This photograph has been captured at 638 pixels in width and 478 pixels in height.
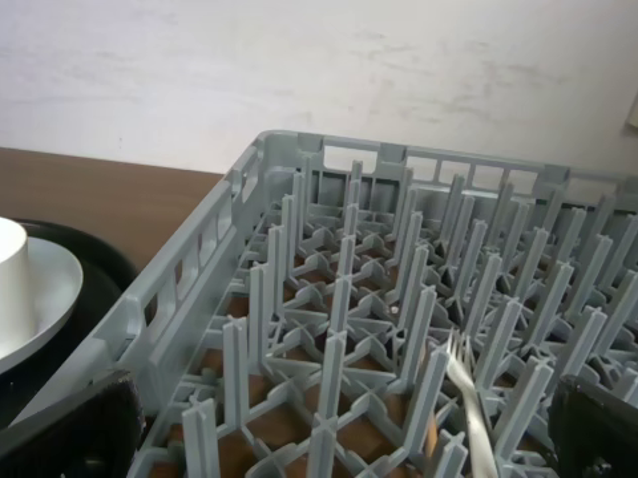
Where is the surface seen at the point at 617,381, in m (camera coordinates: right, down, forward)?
(0.209, 0.100, 0.289)

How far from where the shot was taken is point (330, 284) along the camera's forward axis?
39.4 cm

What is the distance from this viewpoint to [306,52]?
0.543 meters

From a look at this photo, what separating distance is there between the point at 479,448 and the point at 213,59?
52.7 cm

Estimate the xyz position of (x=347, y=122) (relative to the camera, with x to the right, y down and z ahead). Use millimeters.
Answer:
(39, -156, 579)

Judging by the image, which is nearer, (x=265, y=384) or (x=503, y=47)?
(x=265, y=384)

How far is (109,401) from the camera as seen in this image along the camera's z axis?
0.284 ft

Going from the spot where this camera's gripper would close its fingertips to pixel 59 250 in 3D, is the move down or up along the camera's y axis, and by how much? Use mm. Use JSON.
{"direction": "up", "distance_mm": 25}

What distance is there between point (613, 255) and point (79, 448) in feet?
1.605

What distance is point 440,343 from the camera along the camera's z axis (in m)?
0.330

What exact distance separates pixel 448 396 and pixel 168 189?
1.461ft

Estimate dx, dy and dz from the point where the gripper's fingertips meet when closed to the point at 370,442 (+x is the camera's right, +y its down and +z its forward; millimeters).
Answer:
(26, 91, 168)

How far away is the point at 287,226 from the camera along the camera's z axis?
1.351ft

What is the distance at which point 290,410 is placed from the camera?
0.276 m

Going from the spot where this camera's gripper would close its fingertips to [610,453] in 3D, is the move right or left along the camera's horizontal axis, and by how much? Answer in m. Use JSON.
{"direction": "right", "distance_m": 0.045}

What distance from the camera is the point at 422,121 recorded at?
1.858 feet

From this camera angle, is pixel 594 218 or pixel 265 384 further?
pixel 594 218

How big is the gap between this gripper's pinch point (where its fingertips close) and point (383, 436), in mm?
197

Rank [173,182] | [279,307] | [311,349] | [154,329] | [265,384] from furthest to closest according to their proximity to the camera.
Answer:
[173,182] → [279,307] → [311,349] → [265,384] → [154,329]

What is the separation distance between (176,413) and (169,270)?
0.086m

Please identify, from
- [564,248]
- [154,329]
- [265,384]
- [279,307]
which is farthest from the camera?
[564,248]

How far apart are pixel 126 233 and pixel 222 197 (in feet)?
0.610

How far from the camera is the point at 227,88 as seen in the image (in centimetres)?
57.6

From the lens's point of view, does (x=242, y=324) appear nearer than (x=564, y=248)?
Yes

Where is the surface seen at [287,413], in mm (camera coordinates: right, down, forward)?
(-19, 110, 274)

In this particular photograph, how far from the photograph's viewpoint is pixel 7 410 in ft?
0.903

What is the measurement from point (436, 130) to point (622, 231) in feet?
0.833
